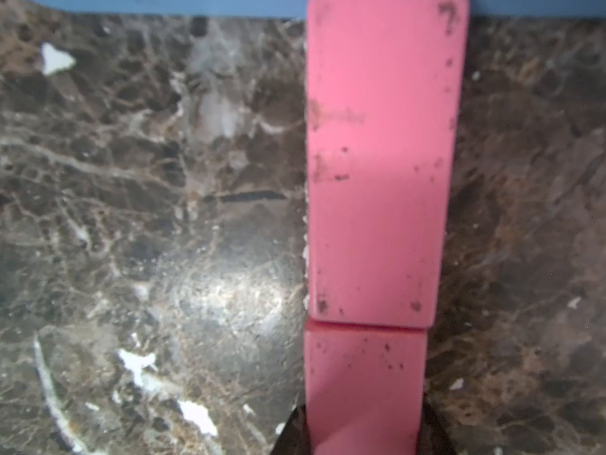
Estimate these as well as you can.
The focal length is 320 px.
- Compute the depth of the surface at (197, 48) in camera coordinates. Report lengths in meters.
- approximately 0.078 m
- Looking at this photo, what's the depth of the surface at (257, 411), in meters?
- approximately 0.102 m
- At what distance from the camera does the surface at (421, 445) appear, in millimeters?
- approximately 73 mm
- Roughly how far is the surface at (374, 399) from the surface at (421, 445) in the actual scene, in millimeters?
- approximately 17 mm
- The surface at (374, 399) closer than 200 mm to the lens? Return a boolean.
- true
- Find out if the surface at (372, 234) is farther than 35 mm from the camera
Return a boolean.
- true
